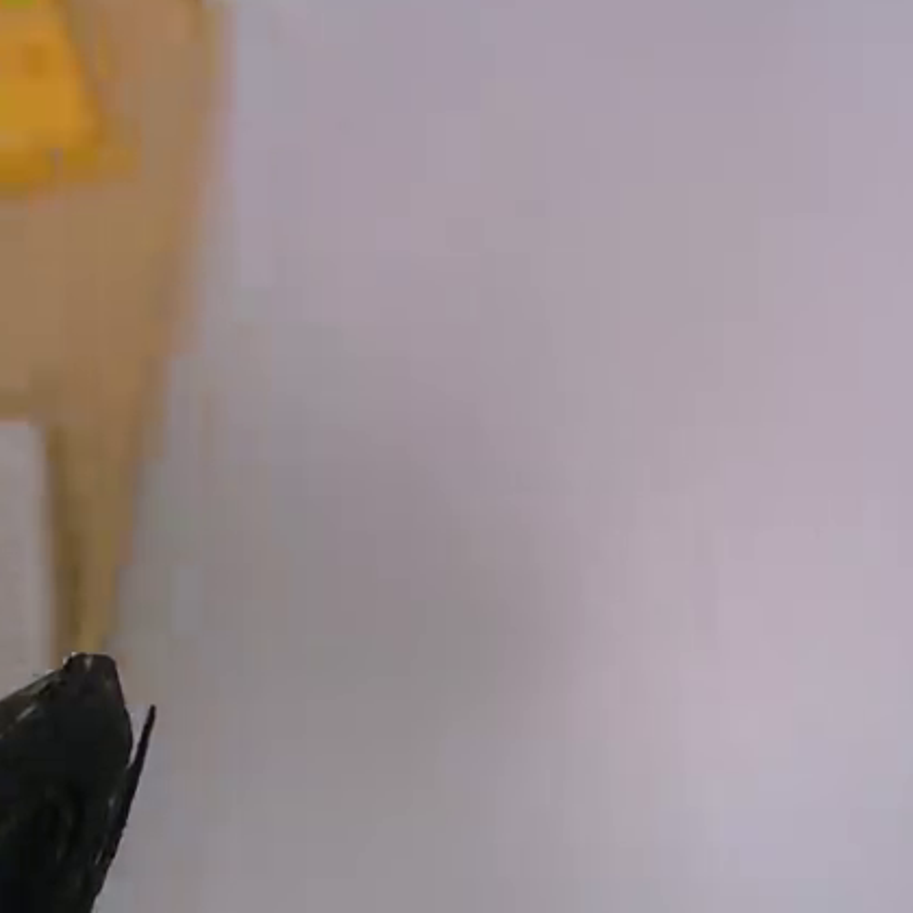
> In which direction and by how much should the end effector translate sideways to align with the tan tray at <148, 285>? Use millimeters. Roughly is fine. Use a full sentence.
The off-center distance of the tan tray at <148, 285> from the gripper centerline is 105 mm to the left.
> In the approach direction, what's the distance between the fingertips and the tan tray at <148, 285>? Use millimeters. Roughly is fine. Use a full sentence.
The approach depth from the fingertips to the tan tray at <148, 285> is about 149 mm.
